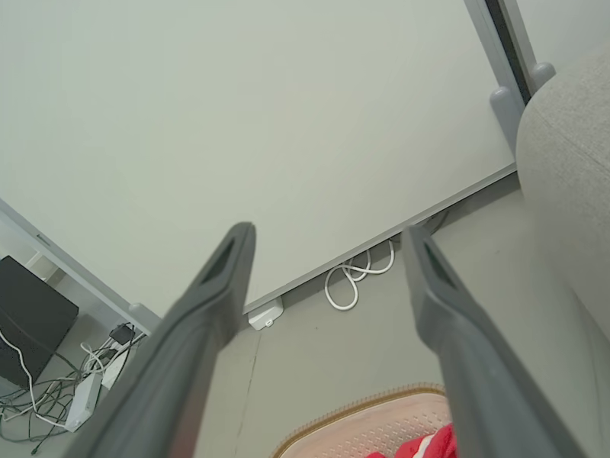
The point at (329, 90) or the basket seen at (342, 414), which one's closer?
The basket seen at (342, 414)
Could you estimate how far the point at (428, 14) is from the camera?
0.590 m
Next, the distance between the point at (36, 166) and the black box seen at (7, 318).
1.401 m
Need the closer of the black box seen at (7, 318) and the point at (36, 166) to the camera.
The point at (36, 166)
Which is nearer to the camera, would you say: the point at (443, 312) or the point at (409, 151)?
The point at (443, 312)
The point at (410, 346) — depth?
0.677 m
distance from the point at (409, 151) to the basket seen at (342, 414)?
0.490 m
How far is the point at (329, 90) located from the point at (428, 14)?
0.207 m
